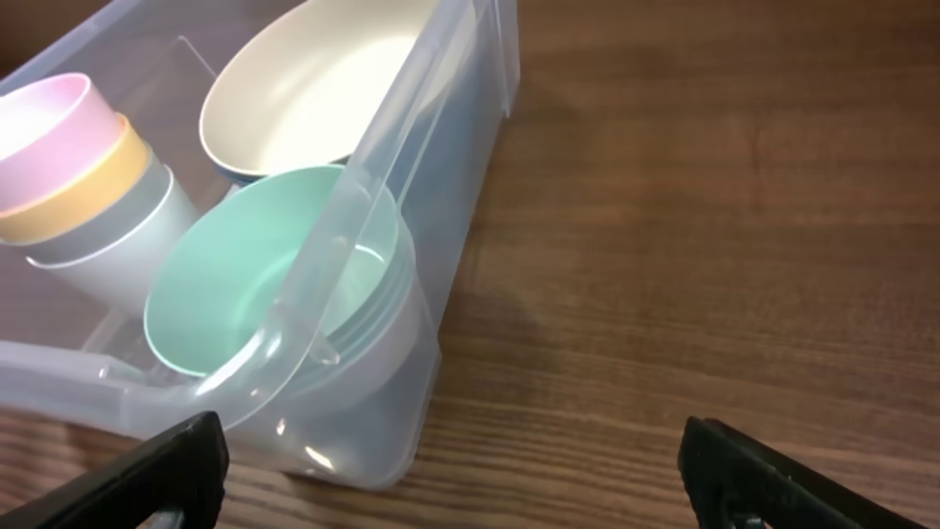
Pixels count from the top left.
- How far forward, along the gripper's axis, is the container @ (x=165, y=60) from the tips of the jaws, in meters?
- 0.312 m
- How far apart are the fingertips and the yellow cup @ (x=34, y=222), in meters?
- 0.212 m
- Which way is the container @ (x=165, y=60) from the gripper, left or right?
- left
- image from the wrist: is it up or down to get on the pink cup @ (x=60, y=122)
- up
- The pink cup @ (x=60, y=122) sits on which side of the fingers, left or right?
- left
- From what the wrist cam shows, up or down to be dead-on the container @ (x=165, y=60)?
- up
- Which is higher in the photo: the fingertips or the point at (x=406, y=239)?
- the point at (x=406, y=239)
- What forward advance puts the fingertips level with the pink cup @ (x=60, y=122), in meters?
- 0.123 m
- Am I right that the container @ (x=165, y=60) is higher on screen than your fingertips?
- yes
